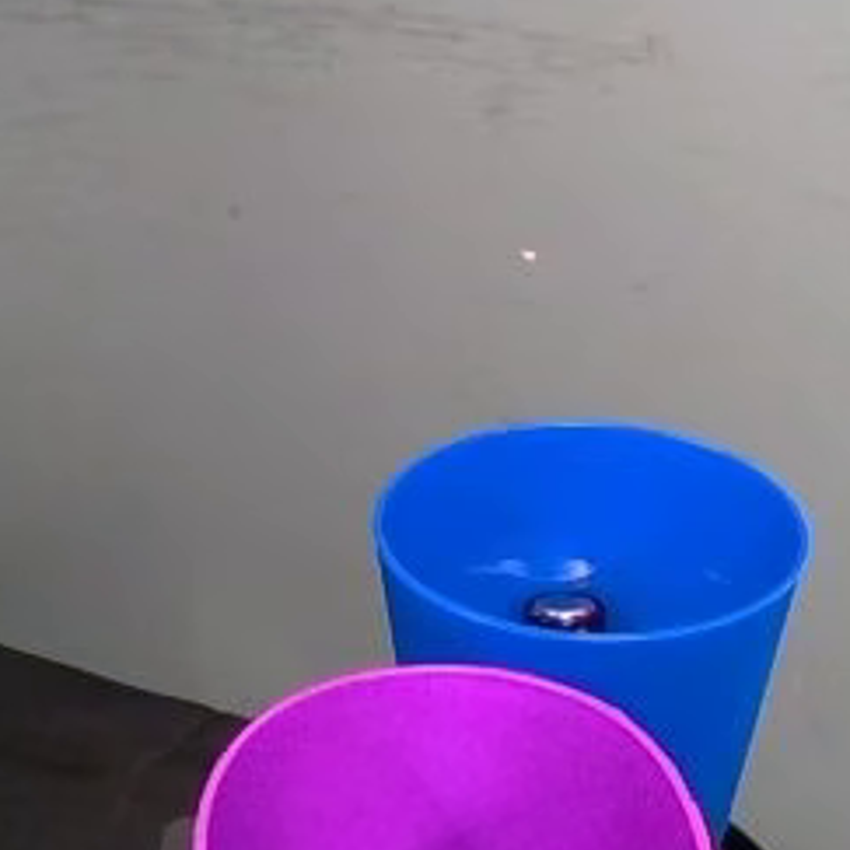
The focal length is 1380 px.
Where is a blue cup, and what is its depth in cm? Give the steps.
Position in the image: (645, 529)
Endpoints: (403, 471), (771, 665)
Size in the image = √((771 − 403)² + (665 − 471)²) = 416 px
Actual size ≈ 6.2 cm
Depth = focal length × actual size ÷ size in the image = 1380 × 6.2 ÷ 416 = 20.6 cm
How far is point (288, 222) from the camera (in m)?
0.699
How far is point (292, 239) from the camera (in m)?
0.705
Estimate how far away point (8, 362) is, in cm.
84.0
